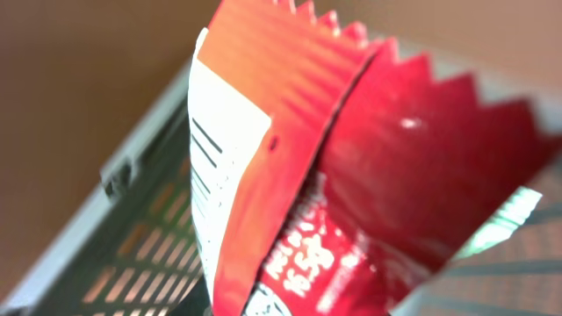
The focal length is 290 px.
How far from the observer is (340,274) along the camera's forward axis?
0.199ft

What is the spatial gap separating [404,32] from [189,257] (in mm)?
473

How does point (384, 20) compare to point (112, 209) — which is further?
point (384, 20)

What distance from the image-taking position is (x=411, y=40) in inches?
18.90

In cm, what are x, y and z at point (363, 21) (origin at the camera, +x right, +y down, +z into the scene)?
(14.5, -24.6, 50.6)

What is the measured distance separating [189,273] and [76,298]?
121 mm

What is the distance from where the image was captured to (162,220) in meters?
0.23

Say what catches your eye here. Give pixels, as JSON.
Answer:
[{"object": "white label", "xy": [224, 167]}]

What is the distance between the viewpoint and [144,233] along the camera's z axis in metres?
0.22

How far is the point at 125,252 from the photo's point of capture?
21.0cm

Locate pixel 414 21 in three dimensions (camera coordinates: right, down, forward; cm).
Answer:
(21.2, -22.0, 45.3)

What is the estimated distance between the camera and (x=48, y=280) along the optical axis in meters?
0.17

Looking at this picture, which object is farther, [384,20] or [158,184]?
[384,20]

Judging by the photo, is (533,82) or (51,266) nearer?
(51,266)

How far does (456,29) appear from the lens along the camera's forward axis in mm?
423

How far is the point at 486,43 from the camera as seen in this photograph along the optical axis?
1.344ft

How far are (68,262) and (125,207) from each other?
4.4cm

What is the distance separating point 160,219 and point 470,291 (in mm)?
395
